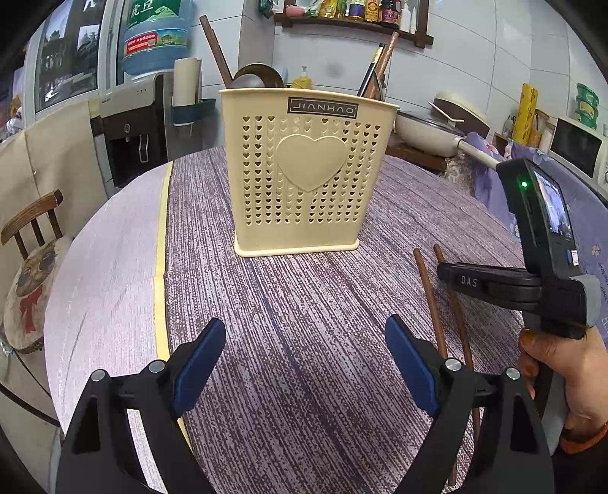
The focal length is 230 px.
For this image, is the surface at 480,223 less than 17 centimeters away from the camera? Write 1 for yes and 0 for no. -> 0
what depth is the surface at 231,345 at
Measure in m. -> 0.152
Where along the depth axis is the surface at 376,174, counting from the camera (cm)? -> 19.0
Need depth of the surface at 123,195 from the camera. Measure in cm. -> 30.2
